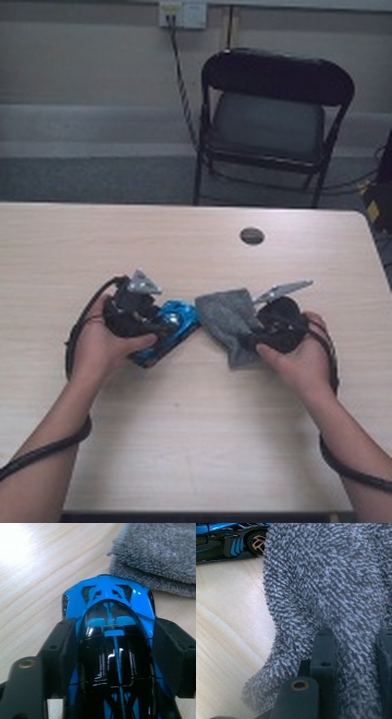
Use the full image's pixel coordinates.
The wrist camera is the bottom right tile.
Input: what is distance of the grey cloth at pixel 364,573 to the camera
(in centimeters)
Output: 9.7 centimeters
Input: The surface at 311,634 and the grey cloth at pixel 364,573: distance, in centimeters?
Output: 3.4 centimeters
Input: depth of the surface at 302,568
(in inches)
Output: 4.1 inches
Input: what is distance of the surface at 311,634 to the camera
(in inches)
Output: 3.8 inches
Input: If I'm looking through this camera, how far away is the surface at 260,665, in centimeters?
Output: 13.4 centimeters
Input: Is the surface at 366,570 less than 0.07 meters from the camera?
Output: nope
